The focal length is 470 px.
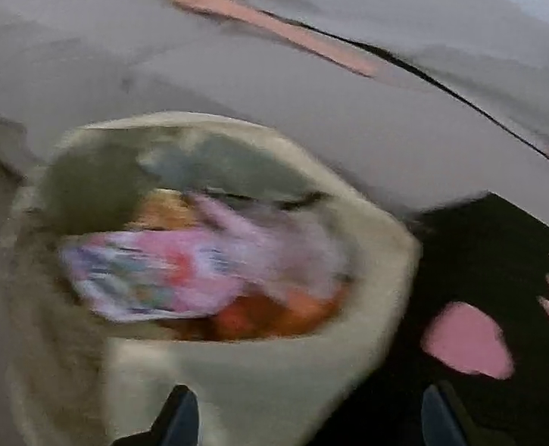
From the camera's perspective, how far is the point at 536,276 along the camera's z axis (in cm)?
39.3

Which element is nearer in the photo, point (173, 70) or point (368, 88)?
point (173, 70)

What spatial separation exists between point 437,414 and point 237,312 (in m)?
0.156

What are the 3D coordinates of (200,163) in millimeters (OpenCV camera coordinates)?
(-56, -46, 350)

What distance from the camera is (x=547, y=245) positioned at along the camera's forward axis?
45.7 centimetres

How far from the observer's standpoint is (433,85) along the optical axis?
3.211 feet

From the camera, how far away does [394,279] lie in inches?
10.94

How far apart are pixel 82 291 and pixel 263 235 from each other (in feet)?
0.368

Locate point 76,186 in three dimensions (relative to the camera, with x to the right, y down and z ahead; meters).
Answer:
(-0.130, -0.026, 0.286)

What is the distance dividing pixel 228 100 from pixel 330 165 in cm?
16.9

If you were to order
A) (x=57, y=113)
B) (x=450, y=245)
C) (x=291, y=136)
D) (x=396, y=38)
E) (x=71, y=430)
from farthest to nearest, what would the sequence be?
(x=396, y=38), (x=57, y=113), (x=291, y=136), (x=450, y=245), (x=71, y=430)

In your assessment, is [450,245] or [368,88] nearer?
[450,245]

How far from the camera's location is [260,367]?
19.4cm

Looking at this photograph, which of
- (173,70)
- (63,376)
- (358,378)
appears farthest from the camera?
(173,70)

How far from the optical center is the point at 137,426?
7.43 inches

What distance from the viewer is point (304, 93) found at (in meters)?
0.686

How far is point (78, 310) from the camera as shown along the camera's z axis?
0.630 ft

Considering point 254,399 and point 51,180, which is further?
point 51,180

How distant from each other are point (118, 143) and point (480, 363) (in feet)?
0.935

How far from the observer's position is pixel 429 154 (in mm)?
640

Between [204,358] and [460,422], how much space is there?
123 mm

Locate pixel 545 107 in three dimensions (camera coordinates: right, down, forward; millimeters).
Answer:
(625, -290, 939)

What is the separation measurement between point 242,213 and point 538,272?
0.301 m
